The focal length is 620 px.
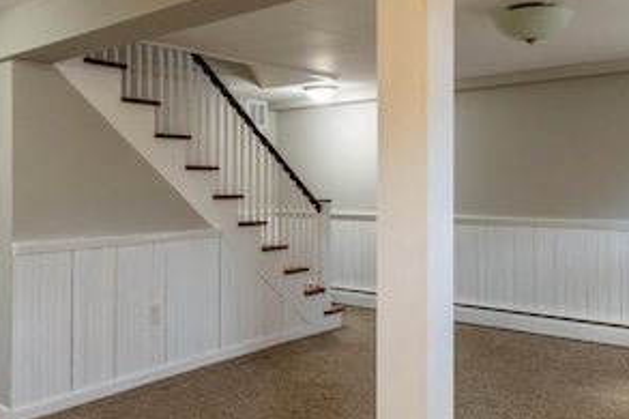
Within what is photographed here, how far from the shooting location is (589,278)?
4938 mm

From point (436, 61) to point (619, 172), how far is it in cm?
369

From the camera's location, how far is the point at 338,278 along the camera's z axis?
22.6 feet

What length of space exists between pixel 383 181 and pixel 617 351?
12.0 ft

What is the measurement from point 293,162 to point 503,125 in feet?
8.72

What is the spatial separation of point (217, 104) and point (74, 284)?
162 cm

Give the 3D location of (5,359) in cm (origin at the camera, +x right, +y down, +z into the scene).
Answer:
(-167, 82, 355)

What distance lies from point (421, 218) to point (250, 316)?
3.30 m

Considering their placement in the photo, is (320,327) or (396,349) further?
(320,327)

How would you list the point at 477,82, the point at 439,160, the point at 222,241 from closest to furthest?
the point at 439,160 → the point at 222,241 → the point at 477,82

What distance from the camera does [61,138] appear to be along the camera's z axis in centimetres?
368

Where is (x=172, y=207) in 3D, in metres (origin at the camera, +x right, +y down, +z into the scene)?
(-0.94, -0.02, 4.27)

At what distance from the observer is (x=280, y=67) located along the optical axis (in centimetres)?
523

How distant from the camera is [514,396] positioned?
368 centimetres

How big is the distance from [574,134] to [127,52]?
11.6 ft

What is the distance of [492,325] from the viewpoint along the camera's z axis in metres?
5.44

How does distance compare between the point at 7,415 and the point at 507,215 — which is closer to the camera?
the point at 7,415

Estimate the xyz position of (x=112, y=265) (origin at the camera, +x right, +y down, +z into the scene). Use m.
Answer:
(-1.24, 0.34, 3.97)

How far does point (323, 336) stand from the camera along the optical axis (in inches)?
210

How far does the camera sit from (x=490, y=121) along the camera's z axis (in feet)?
18.2

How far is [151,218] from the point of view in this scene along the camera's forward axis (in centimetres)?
418

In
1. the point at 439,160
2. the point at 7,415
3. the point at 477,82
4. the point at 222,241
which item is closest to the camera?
the point at 439,160

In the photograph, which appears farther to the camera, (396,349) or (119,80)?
(119,80)
